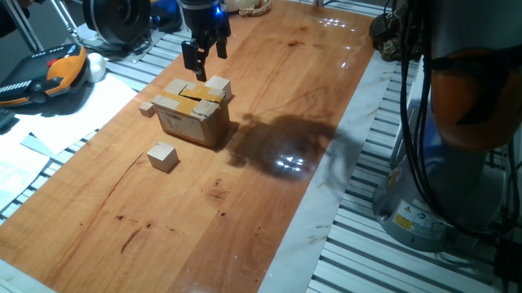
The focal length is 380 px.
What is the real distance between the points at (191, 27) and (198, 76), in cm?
10.4
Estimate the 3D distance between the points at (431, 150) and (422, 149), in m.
0.017
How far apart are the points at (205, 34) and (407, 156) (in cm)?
45.8
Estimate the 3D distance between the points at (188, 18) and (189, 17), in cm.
0.5
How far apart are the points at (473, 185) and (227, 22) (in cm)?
57.6
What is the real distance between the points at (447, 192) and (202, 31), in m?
0.539
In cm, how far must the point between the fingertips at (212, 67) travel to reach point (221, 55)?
4.3
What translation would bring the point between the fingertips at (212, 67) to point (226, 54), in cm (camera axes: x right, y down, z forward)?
3.0, -3.4, 1.3
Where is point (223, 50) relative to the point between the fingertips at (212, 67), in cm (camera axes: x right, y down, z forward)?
2.5, -4.0, 0.7
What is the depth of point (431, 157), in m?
0.669
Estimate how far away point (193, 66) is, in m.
0.750
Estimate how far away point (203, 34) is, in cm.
74.3
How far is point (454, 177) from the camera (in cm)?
65.0
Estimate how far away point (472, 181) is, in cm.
64.8
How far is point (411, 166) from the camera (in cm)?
69.2
